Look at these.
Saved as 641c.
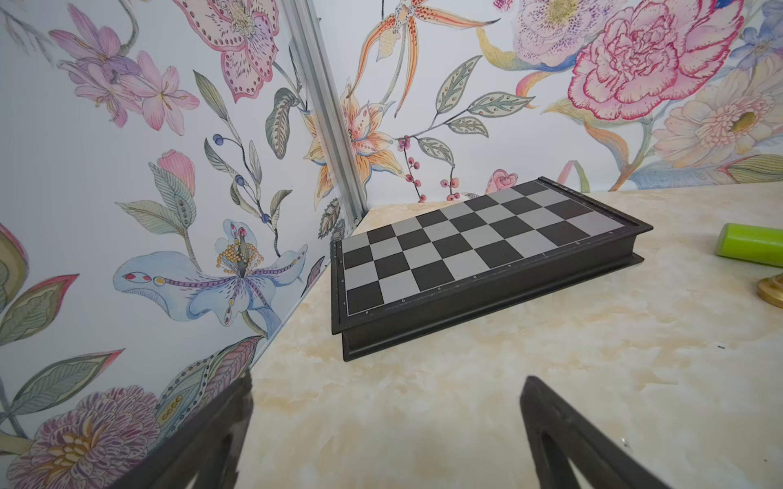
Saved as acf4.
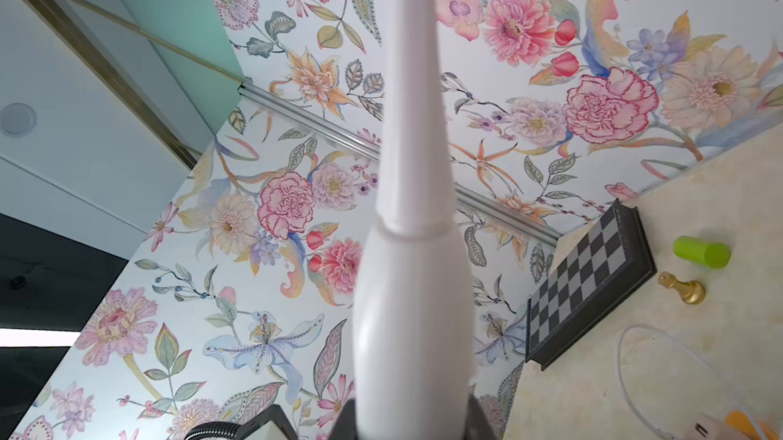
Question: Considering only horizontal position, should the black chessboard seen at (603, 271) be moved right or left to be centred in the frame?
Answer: left

